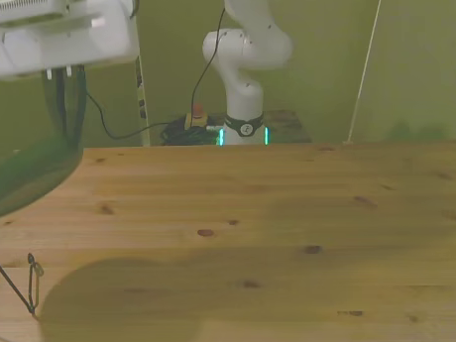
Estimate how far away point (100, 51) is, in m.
0.46
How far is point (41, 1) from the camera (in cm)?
46.0
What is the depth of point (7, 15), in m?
0.48
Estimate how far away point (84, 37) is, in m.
0.46
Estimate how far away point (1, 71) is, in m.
0.51
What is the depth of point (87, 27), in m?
0.46
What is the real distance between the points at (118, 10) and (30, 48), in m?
0.12
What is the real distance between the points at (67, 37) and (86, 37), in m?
0.03
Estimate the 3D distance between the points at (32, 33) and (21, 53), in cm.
2.8
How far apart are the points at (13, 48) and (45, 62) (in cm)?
4.4
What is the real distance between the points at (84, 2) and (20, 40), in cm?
9.7
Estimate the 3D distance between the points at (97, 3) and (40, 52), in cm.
9.4
